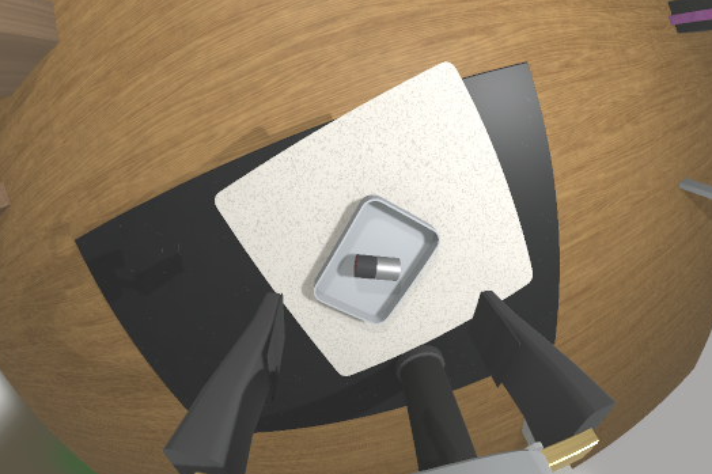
- How much farther forward along the approach axis is the battery located at (x=377, y=268) than the fingertips in centimetres? Roughly is fine. Digits only.
= 26
- Sideways move to line up with pixel (x=262, y=205), please. Give it in centimetres. Roughly is fine.
= left 11
- Sideways adjustment for pixel (x=215, y=216) in centimetres? Roughly is fine.
= left 18
- Compute the distance between the fingertips and the tray located at (x=377, y=241). Give it in centimetres. Roughly is fine. Digits only.
= 32
- how far do the fingers have to go forward to get to pixel (x=208, y=296)
Give it in centimetres. Roughly is fine. Digits only.
= 30
- What forward advance puts the fingertips level with pixel (x=215, y=216) in centimetres? Roughly is fine. Digits only.
= 31
- I need to line up with pixel (x=208, y=296). How far sideways in centimetres? Roughly is fine.
= left 21
- How much reach is still needed along the approach axis to get level with pixel (x=262, y=205) in centimetres? Roughly is fine. Digits only.
= 31
